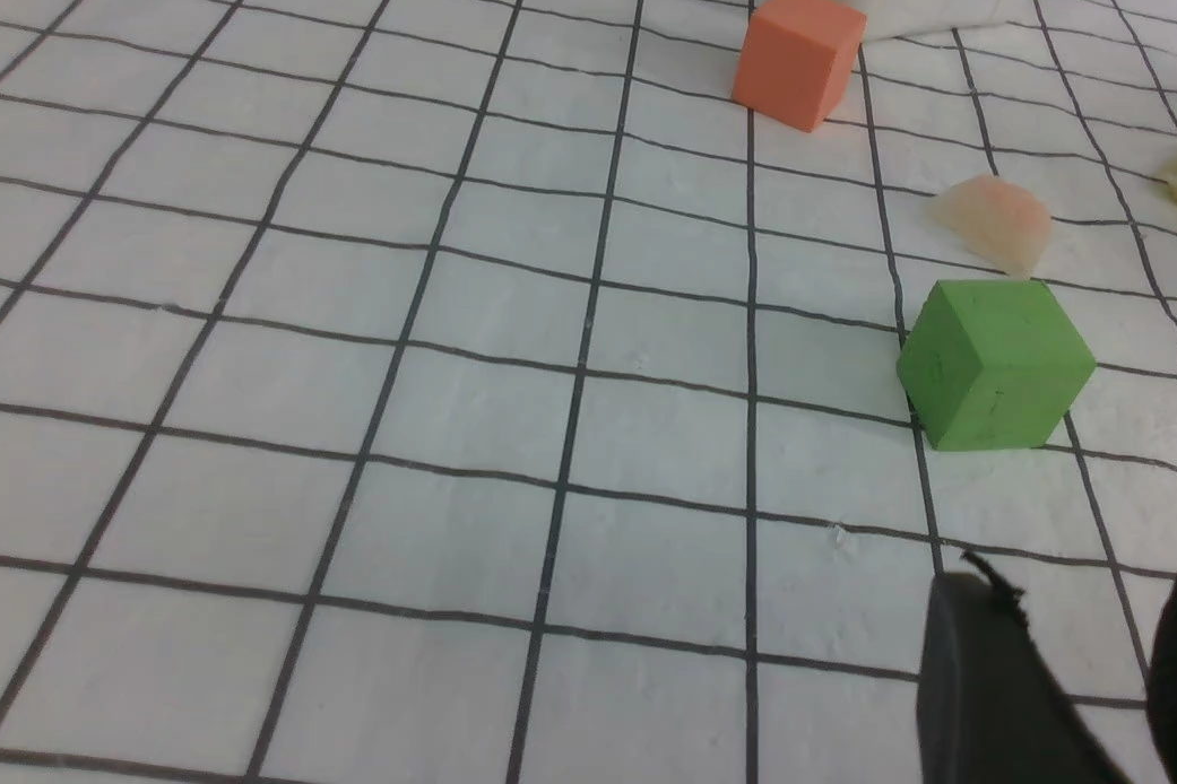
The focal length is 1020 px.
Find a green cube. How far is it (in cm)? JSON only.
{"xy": [996, 365], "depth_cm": 26.6}
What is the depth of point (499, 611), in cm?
22.8
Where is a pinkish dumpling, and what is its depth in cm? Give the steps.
Pixel: (993, 223)
Edge pixels: (949, 188), (1044, 250)
Size in pixels = sqrt((1044 - 949)^2 + (250 - 188)^2) = 113 px
True size: about 4.2 cm
Distance from the camera = focal length * true size / size in pixels = 1020 * 4.2 / 113 = 37.9 cm
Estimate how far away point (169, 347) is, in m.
0.261
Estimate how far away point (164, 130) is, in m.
0.320
